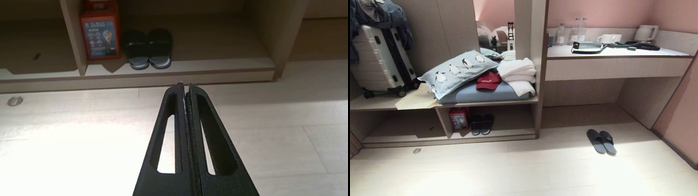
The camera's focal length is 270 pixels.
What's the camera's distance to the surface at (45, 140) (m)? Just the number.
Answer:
0.93
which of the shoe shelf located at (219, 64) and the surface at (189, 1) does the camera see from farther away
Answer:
surface at (189, 1)
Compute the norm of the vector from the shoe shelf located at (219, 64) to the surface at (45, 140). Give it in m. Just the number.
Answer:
0.73
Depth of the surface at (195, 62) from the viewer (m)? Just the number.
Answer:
1.15
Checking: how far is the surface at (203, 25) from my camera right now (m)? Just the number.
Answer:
1.38
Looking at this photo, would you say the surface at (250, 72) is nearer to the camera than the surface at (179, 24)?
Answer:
Yep
